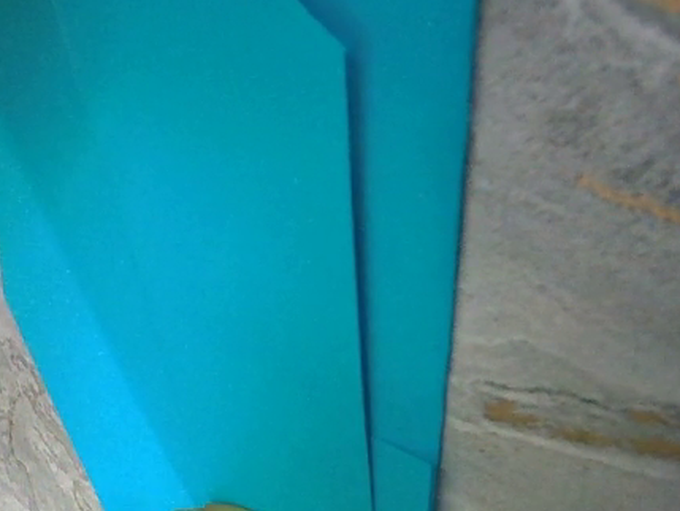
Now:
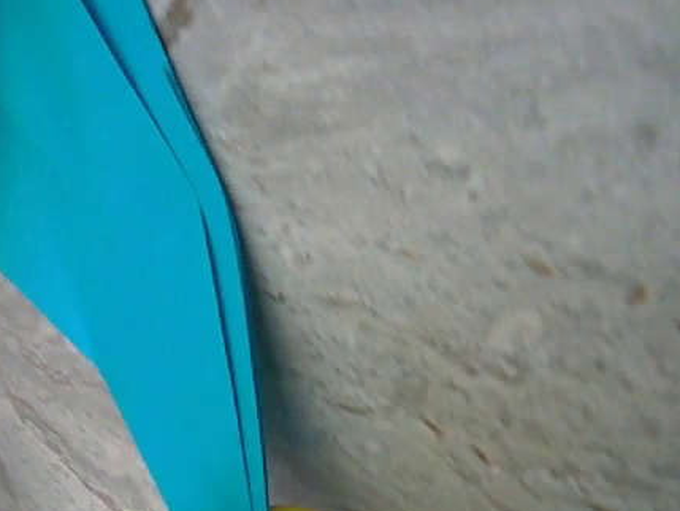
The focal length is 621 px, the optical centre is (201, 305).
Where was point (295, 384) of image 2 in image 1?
moved
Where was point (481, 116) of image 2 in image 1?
out of view
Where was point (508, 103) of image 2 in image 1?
out of view
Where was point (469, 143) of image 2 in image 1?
out of view
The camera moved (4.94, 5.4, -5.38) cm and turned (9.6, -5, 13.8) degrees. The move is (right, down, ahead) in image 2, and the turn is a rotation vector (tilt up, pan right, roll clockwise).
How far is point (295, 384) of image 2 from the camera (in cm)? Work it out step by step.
Same point in image 1: it moved, so can't triangulate
Estimated depth ~ 10.1 cm
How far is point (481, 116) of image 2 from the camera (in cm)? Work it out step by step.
Same point in image 1: out of view, so can't triangulate
Estimated depth ~ 6.8 cm
